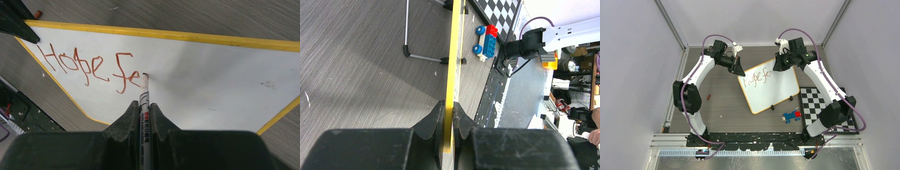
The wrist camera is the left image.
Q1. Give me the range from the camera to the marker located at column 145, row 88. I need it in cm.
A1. 15.7cm.

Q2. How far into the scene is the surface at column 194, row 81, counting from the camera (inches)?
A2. Roughly 6.7in.

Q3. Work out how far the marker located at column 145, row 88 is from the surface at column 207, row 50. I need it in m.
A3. Roughly 0.069m.

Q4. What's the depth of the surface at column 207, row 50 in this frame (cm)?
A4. The camera is 13.3cm from the surface at column 207, row 50.

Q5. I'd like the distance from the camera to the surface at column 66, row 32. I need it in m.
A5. Looks like 0.172m.

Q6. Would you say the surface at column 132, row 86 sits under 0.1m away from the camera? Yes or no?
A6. no

